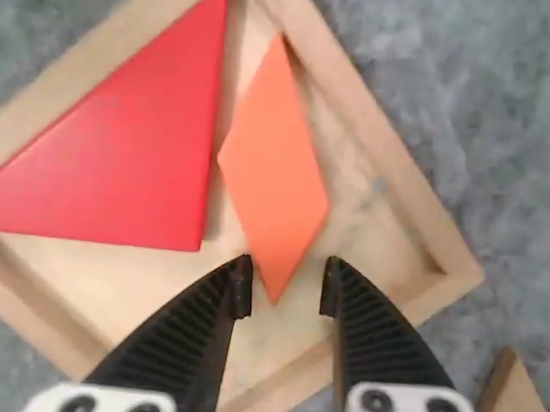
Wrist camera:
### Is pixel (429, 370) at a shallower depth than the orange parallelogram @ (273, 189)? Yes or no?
yes

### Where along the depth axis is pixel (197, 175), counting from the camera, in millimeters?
109 millimeters or so.

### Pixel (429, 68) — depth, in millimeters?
Maybe 113 millimeters.

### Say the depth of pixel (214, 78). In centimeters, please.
About 10.3 centimeters.

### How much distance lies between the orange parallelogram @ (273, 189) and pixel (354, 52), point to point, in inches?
Approximately 1.7 inches.

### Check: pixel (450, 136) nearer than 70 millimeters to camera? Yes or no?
no

